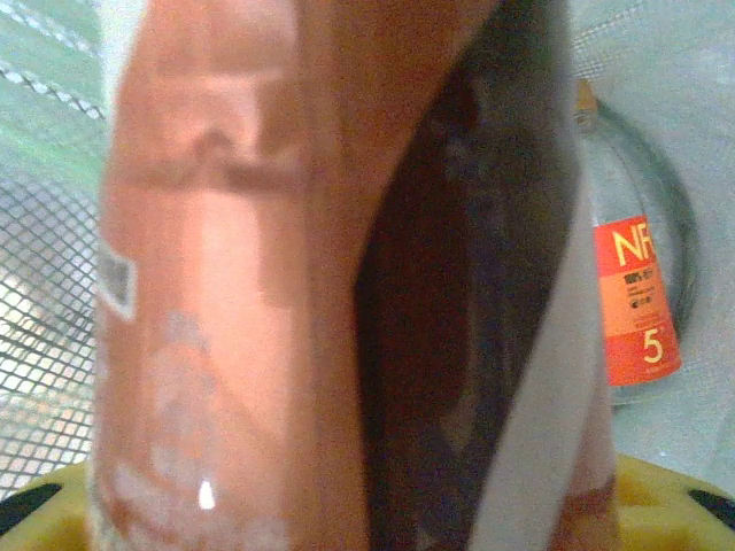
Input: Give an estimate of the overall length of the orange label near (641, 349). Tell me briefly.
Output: At full length, the orange label near (641, 349) measures close to 73mm.
